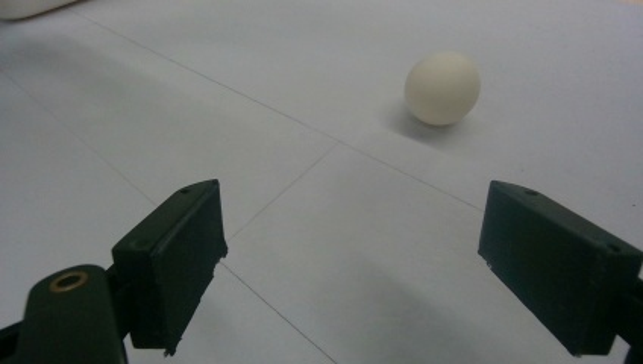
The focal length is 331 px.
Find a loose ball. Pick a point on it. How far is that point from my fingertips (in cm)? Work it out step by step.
Where the fingertips would meet: pixel (347, 200), depth ≈ 11.2 cm
Loose ball: pixel (442, 87), depth ≈ 16.7 cm
Forward = object depth - fingertip depth = 16.7 - 11.2 = 5.5 cm
Right of the fingertips ≈ 5.3 cm
Down from the fingertips ≈ -5.4 cm
Straight-line distance = sqrt(forward^2 + right^2 + down^2) = sqrt(5.5^2 + 5.3^2 + (-5.4)^2) = 9.4 cm
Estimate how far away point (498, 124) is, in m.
0.19
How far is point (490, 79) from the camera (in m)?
0.22
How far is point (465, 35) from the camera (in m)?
0.27
